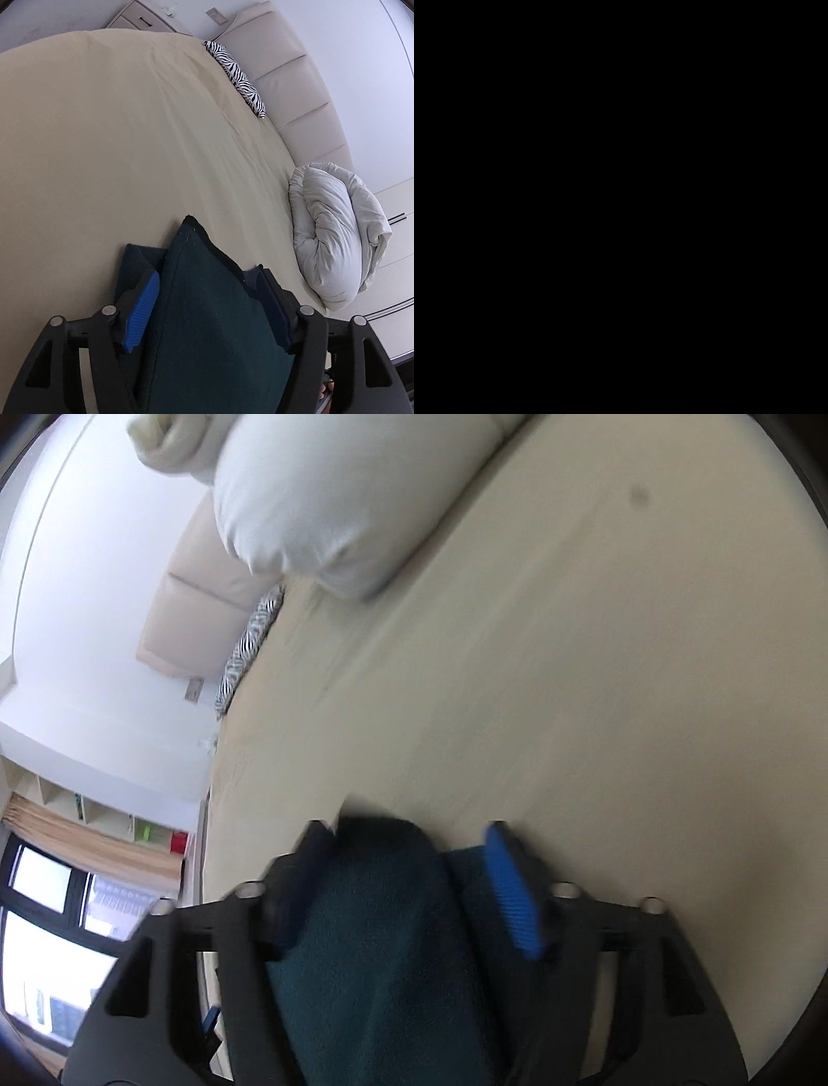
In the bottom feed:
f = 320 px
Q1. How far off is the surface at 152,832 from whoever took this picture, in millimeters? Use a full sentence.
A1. The surface at 152,832 has a depth from the camera of 1701 millimeters.

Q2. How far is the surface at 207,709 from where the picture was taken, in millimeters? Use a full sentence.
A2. Relative to the camera, the surface at 207,709 sits at a depth of 1611 millimeters.

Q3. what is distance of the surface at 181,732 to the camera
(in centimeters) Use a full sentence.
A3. The surface at 181,732 lies at roughly 161.1 centimeters from the camera.

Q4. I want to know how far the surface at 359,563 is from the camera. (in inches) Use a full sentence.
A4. The range from the camera to the surface at 359,563 is 8.8 inches.

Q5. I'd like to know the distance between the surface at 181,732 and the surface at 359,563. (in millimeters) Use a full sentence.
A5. Measured in 3D, the distance from the surface at 181,732 to the surface at 359,563 is 1936 millimeters.

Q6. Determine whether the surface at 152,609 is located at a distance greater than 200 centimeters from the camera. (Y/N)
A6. N.

